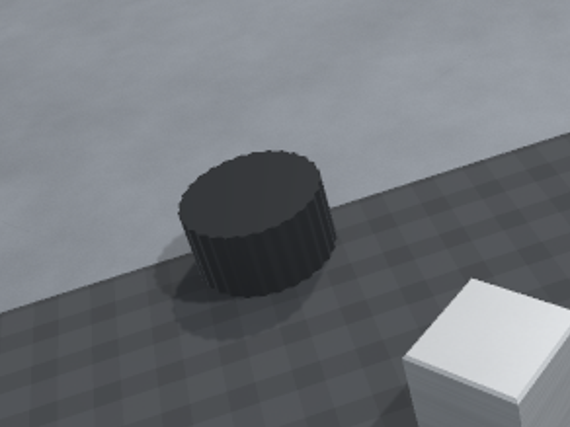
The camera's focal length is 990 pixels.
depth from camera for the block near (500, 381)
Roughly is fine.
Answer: 20 cm
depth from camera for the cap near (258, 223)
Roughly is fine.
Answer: 27 cm
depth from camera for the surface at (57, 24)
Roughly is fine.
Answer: 49 cm
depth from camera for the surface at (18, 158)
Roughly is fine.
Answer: 38 cm
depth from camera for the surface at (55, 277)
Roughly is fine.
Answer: 31 cm
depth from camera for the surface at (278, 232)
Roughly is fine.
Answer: 27 cm
